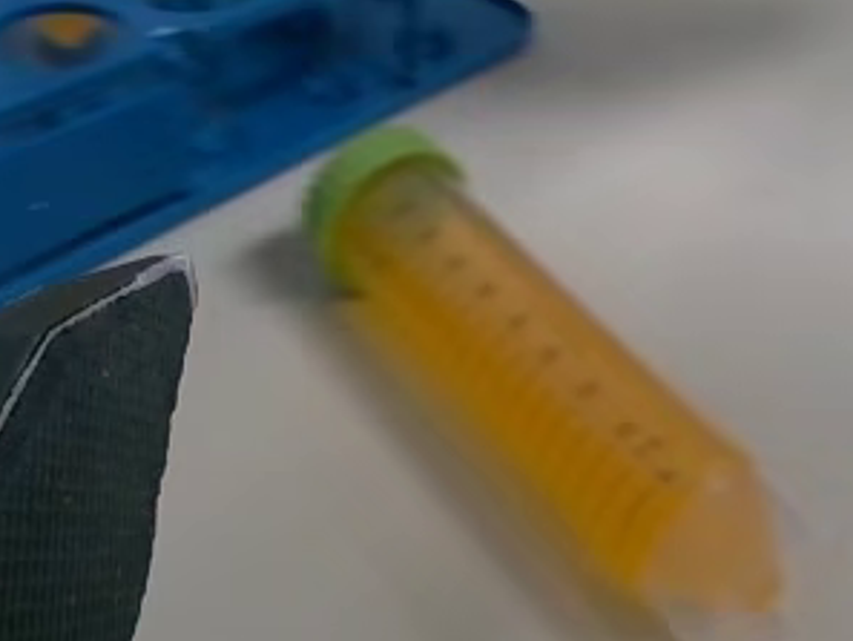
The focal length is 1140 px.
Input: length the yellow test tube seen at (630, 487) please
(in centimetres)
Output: 11.5 cm
